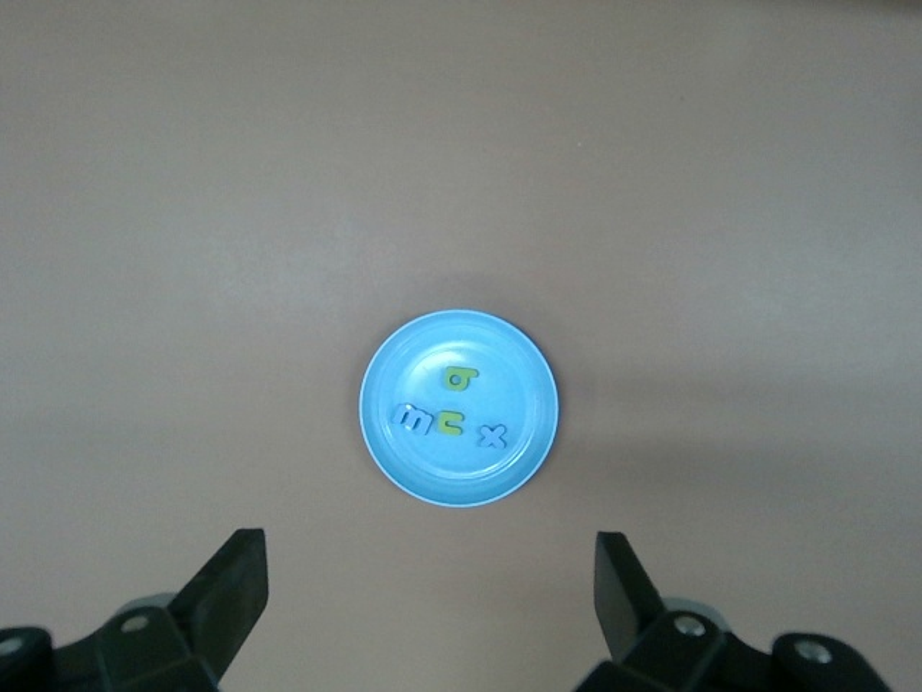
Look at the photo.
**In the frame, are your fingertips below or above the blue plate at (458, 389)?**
Below.

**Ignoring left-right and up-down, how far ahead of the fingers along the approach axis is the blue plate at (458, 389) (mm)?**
415 millimetres.

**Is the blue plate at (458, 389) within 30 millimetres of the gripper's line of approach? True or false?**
True.

